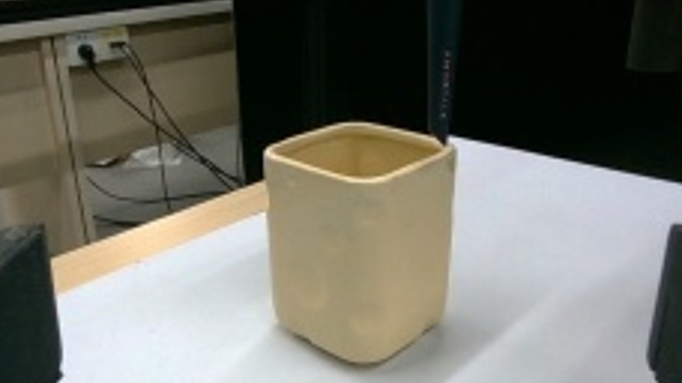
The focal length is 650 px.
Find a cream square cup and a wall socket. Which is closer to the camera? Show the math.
Cream square cup: at (387, 198), depth: about 30.0 cm
Wall socket: at (103, 37), depth: about 153.8 cm
Comparison: 30.0 < 153.8
Closer: cream square cup
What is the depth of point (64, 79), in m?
1.515
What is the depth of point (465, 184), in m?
0.595
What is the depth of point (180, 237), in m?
0.539
